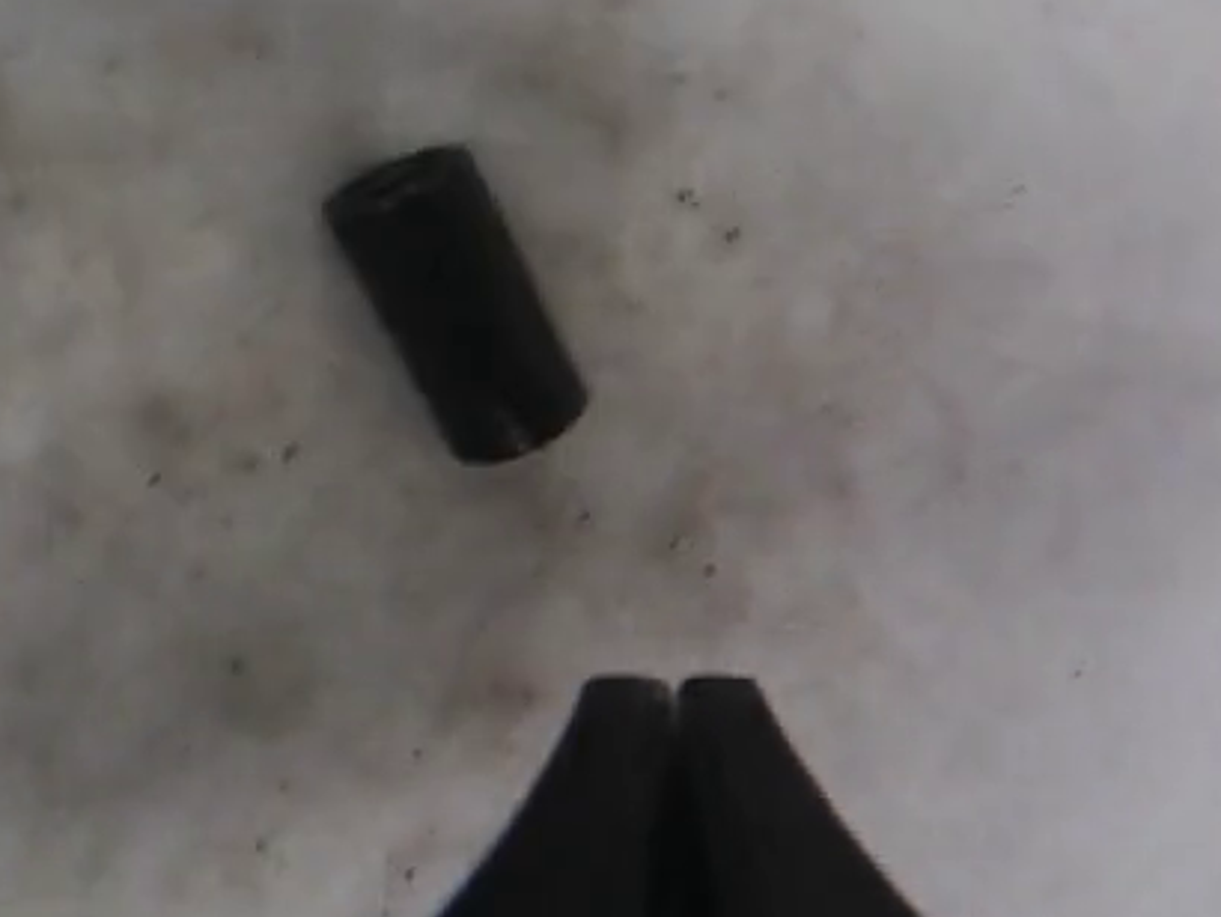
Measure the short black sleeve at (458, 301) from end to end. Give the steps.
Physical size ≈ 3.6 cm
Edges: (384, 162), (537, 448)
Size in the image = sqrt((537 - 384)^2 + (448 - 162)^2) = 324 px
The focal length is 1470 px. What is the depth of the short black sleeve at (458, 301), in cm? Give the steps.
Distance = focal length * physical size / size in the image = 1470 * 3.6 / 324 = 16.3 cm
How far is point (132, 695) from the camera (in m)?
0.162
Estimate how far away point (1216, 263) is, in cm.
24.1
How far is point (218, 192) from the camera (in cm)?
15.8
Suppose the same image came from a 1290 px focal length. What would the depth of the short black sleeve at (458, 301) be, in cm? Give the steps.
Distance = focal length * physical size / size in the image = 1290 * 3.6 / 324 = 14.3 cm
